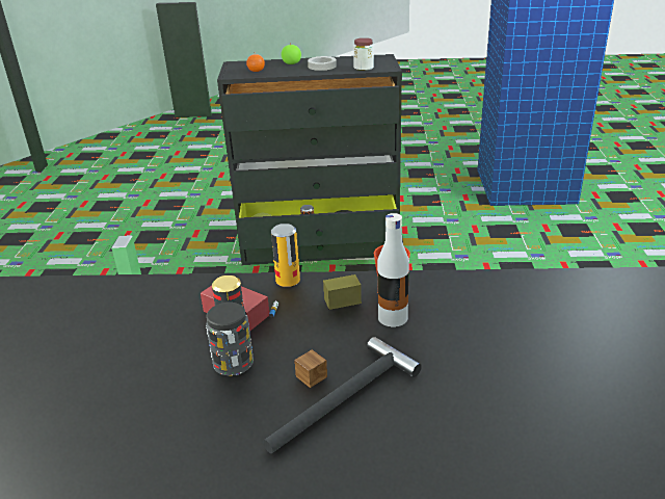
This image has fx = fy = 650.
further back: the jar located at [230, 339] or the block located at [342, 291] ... block
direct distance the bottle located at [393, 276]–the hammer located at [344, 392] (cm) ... 24.7
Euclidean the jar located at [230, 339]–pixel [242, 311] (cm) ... 5.4
